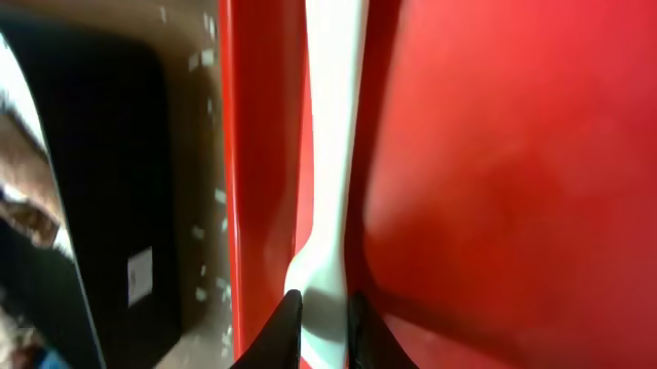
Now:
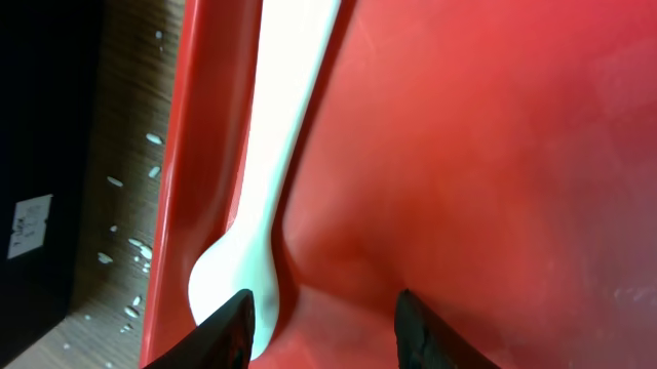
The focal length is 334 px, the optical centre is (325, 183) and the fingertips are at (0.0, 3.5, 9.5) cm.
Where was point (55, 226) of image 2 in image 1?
[160, 271]
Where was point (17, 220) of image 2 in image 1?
[130, 273]
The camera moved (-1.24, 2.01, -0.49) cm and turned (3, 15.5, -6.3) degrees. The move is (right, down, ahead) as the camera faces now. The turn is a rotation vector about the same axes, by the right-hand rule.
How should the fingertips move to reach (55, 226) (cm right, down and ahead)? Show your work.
Same point in image 1: (160, 271)
Lens distortion: small
Corrected for the turn = (160, 271) rotated by (-3, -15.5, 6.3) degrees = (10, 282)
Shift in y = 282 - 226 = 56 px
Pixels from centre = 282 - 183 = 99 px
Depth = (focal length * move down - pixels from centre * move ahead) / shift = (334 * 2.01 - 99 * (-0.49)) / 56 = (671.34 - (-48.51)) / 56 = 719.85 / 56 = 12.9 cm
Right of the camera = (x - centre x) * depth / focal length = (55 - 325) * 12.9 / 334 = -10.4 cm
Down from the camera = (y - centre y) * depth / focal length = (226 - 183) * 12.9 / 334 = 1.7 cm
Offset = (right, down, depth) - fingertips = (-10.4, 1.7, 12.9) - (0.0, 3.5, 9.5) = (-10.4, -1.8, 3.4) cm
Is that point where the fingertips would close? no
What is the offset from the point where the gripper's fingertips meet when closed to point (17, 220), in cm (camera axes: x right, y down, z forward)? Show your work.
Same point in image 1: (130, 273)
Lens distortion: small
Corrected for the turn = (130, 273) rotated by (-3, -15.5, 6.3) degrees = (-37, 283)
Shift in y = 283 - 220 = 63 px
Pixels from centre = 283 - 183 = 100 px
Depth = (focal length * move down - pixels from centre * move ahead) / shift = (334 * 2.01 - 100 * (-0.49)) / 63 = (671.34 - (-49)) / 63 = 720.34 / 63 = 11.4 cm
Right of the camera = (x - centre x) * depth / focal length = (17 - 325) * 11.4 / 334 = -10.5 cm
Down from the camera = (y - centre y) * depth / focal length = (220 - 183) * 11.4 / 334 = 1.3 cm
Offset = (right, down, depth) - fingertips = (-10.5, 1.3, 11.4) - (0.0, 3.5, 9.5) = (-10.5, -2.2, 1.9) cm
Is that point where the fingertips would close? no
